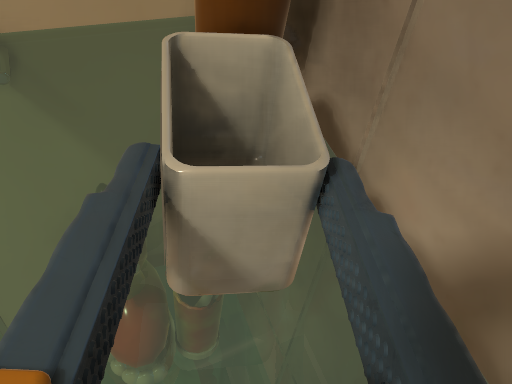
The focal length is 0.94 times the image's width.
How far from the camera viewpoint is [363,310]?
0.106 metres

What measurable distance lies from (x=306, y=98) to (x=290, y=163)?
0.028 m

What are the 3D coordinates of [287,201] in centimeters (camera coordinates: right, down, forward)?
(1.0, 0.3, 14.9)

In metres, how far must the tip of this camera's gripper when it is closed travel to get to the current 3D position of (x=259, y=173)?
0.030

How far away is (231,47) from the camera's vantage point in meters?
0.192

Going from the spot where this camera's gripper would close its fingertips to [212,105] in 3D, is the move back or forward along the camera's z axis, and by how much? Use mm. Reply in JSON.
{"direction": "forward", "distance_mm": 43}

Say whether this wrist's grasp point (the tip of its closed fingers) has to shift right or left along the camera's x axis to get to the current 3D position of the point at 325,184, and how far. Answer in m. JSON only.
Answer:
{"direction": "right", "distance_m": 0.028}

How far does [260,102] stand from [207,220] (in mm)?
81

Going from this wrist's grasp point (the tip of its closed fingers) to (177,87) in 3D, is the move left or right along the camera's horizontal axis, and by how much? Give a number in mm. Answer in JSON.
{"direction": "left", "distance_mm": 27}

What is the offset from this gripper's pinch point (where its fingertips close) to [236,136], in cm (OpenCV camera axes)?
(-0.4, -1.9, 5.8)

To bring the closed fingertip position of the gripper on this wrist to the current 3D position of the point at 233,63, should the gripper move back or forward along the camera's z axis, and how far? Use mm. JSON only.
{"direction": "forward", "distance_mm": 29}

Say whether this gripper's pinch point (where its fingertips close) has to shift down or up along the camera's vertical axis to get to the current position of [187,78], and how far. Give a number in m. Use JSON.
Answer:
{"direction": "up", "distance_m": 0.040}

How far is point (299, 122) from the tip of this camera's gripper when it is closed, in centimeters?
2.7

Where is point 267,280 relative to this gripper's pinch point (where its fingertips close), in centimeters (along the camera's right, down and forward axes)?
(1.0, 4.0, 1.3)

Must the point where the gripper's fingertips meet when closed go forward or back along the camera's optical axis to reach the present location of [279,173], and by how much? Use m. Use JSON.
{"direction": "back", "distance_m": 0.028}

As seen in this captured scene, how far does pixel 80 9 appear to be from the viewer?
0.986 ft

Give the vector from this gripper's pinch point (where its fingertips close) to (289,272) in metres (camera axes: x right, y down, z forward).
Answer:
(0.018, 0.037, 0.012)

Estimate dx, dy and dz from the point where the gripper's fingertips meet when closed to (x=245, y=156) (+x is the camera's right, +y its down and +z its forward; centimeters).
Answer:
(0.0, -1.0, 6.7)

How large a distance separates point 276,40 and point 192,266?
9.4 cm

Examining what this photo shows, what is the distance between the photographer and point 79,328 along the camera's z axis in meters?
0.085
